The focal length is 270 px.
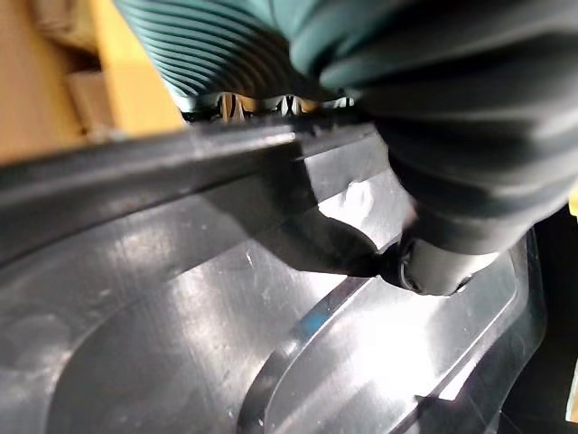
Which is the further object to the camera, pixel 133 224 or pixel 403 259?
pixel 403 259

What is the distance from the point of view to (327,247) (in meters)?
0.09

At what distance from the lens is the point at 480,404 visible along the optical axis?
14.1 centimetres

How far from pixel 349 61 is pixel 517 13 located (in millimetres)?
25

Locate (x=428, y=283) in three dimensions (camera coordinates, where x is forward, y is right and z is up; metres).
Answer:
(0.080, 0.038, -0.016)

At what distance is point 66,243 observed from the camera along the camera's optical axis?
0.04 metres

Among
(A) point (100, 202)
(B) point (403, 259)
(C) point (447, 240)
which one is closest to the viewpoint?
(A) point (100, 202)

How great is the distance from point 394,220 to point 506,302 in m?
0.12

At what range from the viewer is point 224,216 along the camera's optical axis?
5.7 cm

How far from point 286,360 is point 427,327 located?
0.236 feet

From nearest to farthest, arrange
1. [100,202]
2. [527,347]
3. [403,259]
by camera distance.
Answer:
[100,202] < [403,259] < [527,347]

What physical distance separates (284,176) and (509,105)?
0.140 ft

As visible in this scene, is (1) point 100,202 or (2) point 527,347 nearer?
(1) point 100,202

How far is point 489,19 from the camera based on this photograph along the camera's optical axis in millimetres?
34

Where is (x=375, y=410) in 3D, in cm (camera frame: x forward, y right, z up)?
(11.6, 3.3, -7.8)

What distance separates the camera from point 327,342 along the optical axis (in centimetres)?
10.9

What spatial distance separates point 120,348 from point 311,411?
7.8 cm

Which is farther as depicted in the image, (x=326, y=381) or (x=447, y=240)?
(x=326, y=381)

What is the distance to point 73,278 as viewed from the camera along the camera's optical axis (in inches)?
1.80

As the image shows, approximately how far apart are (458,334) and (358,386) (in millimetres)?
63

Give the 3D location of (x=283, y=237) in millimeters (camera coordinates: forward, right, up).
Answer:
(71, -4, -3)

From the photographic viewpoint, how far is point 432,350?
12.6 centimetres

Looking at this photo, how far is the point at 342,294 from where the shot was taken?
0.10 meters
